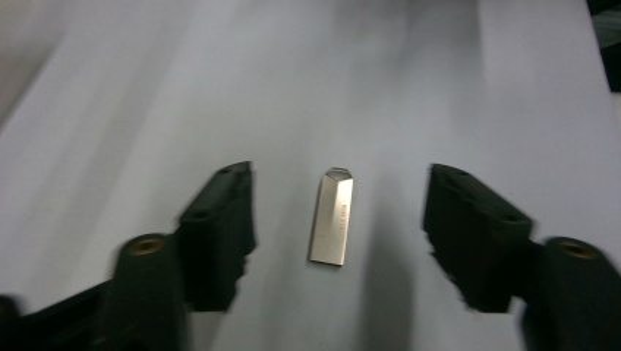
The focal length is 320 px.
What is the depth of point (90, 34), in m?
0.170
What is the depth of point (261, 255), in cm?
12.0
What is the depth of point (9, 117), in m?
0.149
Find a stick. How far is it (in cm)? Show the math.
Location: (333, 215)
Opposite edges: (325, 264), (337, 168)
Size in the image = sqrt((337 - 325)^2 + (264 - 168)^2) = 97 px
True size: about 3.9 cm
Distance from the camera = focal length * true size / size in the image = 320 * 3.9 / 97 = 12.9 cm
